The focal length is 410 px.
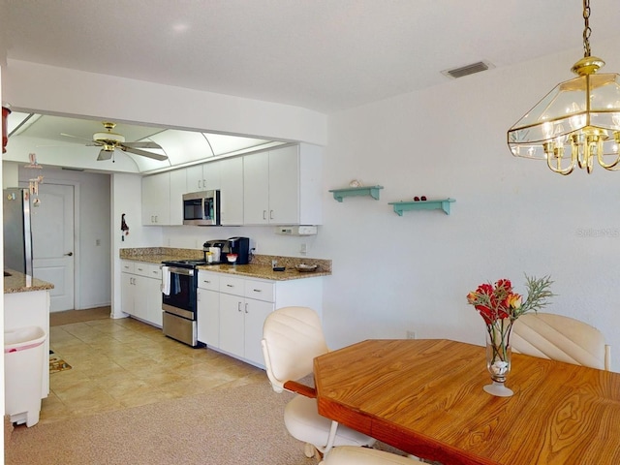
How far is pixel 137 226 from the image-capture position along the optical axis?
6391mm

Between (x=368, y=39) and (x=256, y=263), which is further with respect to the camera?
(x=256, y=263)

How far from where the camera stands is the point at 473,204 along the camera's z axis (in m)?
3.04

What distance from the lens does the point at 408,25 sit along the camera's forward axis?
2238mm

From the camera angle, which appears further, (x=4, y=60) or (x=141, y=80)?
(x=141, y=80)

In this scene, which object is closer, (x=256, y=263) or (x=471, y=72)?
(x=471, y=72)

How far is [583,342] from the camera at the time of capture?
201 cm

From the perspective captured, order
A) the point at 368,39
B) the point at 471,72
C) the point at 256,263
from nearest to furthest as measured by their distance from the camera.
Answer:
the point at 368,39 → the point at 471,72 → the point at 256,263

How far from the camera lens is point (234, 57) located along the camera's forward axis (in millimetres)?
2664

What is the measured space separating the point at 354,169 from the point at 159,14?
2211mm

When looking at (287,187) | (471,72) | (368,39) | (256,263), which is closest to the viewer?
(368,39)

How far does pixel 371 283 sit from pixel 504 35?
7.12ft

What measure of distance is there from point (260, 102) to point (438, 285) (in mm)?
2172

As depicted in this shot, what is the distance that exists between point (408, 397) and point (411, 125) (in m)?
2.47

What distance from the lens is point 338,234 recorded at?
159 inches

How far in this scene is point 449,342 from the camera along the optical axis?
2.24 metres

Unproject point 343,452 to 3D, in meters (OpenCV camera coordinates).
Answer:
(0.08, 0.54, 1.00)

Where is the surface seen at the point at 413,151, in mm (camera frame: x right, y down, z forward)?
(860, -674, 3416)

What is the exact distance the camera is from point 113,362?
13.6ft

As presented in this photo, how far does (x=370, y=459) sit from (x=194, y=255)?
5.24 metres

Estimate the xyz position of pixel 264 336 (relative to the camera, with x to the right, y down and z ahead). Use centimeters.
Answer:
(-23, 54, 214)

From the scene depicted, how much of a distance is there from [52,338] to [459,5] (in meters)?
5.50

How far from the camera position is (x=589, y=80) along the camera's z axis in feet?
4.82
